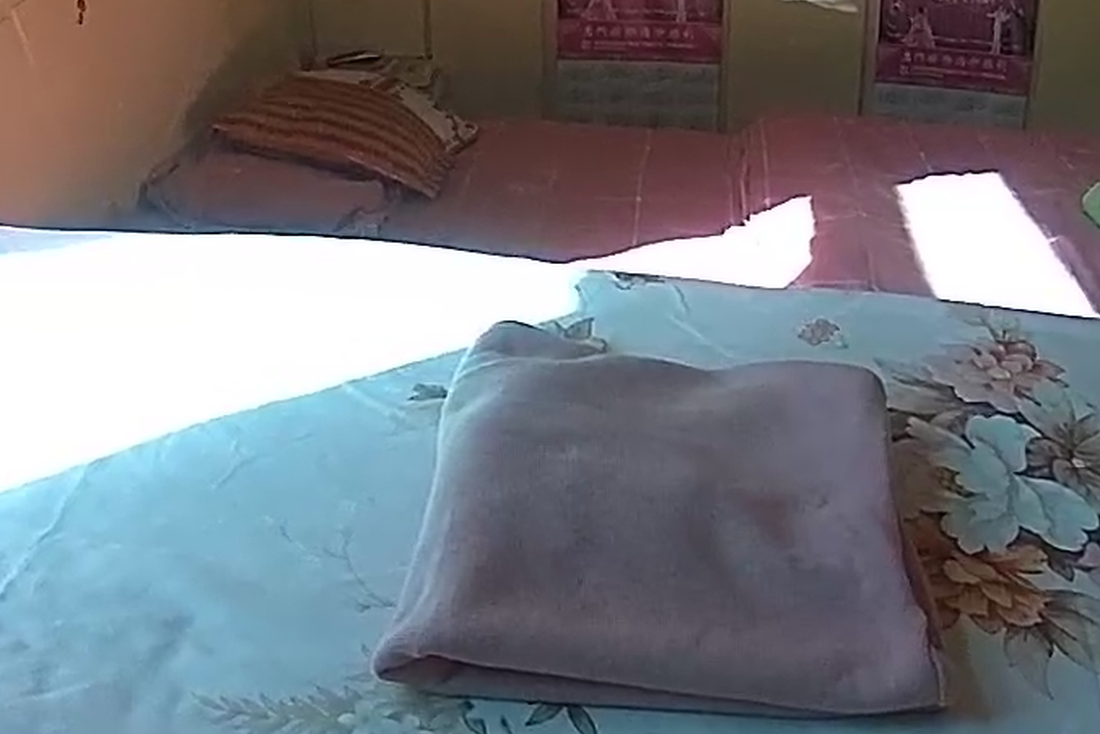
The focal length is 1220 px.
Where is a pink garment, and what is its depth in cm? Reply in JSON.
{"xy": [633, 534], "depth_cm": 54.6}
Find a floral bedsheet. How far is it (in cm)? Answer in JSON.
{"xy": [54, 541], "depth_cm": 60.6}
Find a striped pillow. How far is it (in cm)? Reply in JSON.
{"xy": [362, 122], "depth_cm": 199.4}
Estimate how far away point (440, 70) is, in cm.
278.4
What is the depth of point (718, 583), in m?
0.53
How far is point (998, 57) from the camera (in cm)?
263.4
